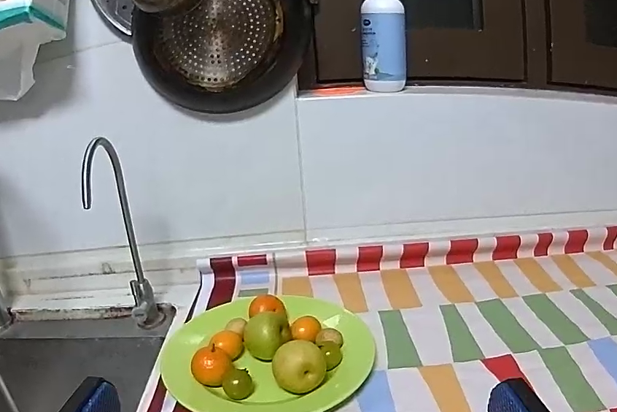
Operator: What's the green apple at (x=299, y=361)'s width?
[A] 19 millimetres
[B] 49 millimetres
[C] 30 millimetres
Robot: B
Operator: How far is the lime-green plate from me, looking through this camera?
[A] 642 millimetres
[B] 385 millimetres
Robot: B
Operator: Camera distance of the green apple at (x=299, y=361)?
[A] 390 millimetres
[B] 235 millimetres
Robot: A
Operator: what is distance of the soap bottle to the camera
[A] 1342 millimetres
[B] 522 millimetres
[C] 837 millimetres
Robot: B
